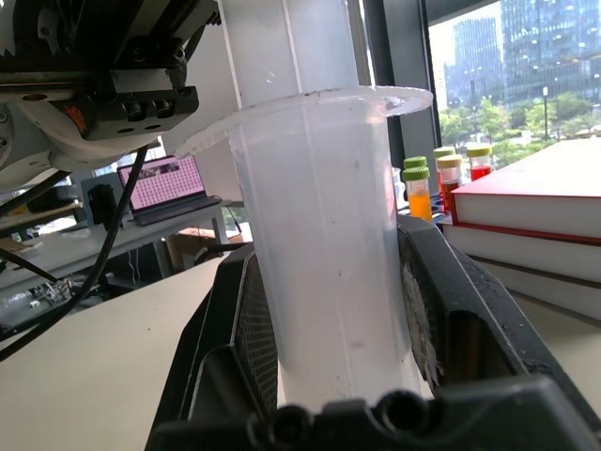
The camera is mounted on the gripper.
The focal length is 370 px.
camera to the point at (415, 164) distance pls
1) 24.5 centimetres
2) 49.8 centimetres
2

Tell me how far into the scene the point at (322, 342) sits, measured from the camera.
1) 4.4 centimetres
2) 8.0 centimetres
2

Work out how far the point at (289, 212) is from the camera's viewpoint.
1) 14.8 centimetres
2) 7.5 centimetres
2

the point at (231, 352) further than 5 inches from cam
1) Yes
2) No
2

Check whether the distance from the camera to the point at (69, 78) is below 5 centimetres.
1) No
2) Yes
1

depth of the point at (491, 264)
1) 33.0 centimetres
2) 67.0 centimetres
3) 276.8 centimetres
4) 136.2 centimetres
1

